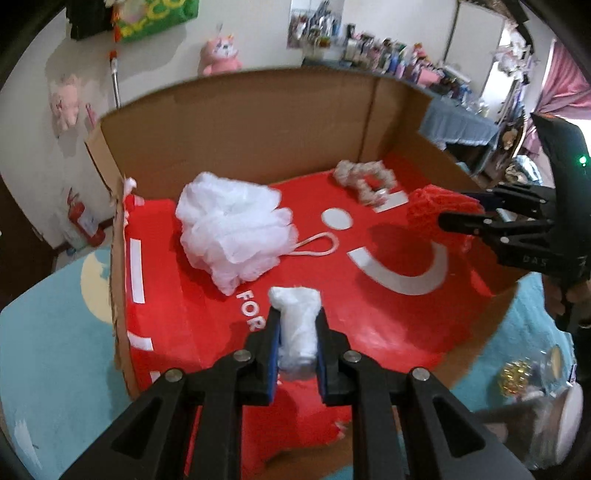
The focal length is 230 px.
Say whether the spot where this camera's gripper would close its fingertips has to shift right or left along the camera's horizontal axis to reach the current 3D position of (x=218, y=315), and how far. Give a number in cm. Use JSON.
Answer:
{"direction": "left", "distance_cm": 6.1}

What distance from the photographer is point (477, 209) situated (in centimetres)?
15.0

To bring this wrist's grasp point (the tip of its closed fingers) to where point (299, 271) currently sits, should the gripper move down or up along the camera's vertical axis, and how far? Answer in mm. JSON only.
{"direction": "up", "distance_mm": 21}

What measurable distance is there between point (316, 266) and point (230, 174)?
0.427 feet

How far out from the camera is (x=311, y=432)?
4.75 inches

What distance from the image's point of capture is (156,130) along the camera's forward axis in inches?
5.60

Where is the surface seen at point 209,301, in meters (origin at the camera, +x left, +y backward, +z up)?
(0.070, -0.172, -0.036)

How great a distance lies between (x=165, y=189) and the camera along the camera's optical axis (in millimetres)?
192

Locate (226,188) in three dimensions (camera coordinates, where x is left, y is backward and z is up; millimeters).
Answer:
(51, -157, 50)

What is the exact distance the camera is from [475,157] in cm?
112.4

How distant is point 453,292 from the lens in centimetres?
19.7

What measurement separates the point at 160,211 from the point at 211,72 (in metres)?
0.92

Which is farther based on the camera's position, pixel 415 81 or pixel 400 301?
pixel 415 81

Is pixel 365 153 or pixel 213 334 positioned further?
pixel 365 153

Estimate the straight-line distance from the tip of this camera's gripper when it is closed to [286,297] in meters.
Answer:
0.03

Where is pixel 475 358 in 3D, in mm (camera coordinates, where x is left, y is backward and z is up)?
(-140, -121, -80)

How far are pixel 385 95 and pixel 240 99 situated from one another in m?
0.17

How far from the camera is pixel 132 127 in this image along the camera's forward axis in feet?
0.41

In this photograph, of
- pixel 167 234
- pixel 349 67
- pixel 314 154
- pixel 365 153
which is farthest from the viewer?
pixel 349 67

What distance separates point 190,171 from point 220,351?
165mm

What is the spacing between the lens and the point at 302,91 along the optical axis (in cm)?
17.5

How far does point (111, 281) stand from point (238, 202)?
0.10 m

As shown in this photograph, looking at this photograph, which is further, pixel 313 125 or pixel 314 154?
pixel 314 154

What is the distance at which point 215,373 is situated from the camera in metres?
0.07

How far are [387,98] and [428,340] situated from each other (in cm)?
27.4

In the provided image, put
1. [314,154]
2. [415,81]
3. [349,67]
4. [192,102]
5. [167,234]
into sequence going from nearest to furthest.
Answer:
[192,102] < [167,234] < [314,154] < [349,67] < [415,81]

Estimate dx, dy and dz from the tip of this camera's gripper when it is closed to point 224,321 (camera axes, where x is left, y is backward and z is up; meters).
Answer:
(0.056, -0.036, -0.017)
